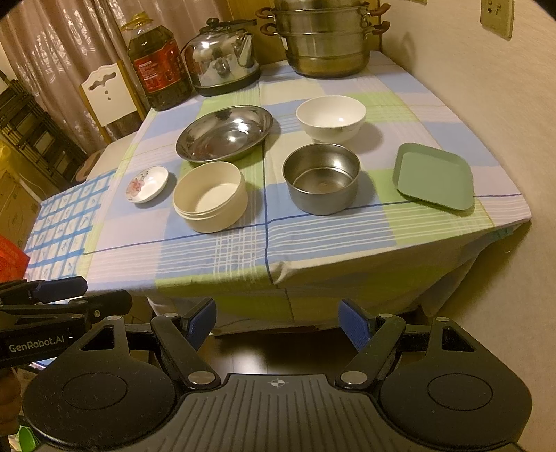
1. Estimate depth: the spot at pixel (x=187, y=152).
0.505 metres
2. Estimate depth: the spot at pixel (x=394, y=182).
0.373 metres
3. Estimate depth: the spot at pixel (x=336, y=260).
0.327 metres
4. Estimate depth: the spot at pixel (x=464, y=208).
0.317 metres
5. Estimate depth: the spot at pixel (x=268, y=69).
0.739 metres
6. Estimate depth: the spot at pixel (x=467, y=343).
0.064 metres
